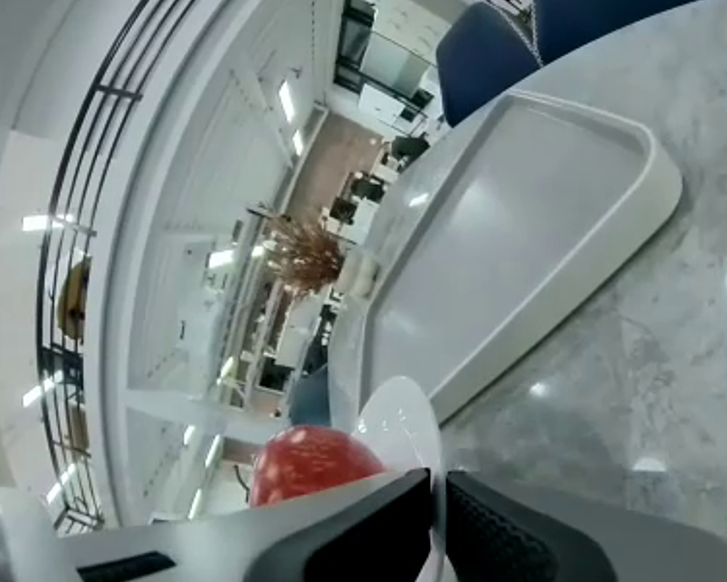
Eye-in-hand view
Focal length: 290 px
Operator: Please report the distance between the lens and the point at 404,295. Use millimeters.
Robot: About 404 millimeters
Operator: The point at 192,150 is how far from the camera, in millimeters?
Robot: About 3010 millimeters
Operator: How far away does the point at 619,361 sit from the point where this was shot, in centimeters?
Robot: About 10.3 centimeters
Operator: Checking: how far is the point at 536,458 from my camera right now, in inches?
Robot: About 5.1 inches
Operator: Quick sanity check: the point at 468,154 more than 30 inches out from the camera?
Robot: No
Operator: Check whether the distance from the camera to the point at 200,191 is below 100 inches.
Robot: No
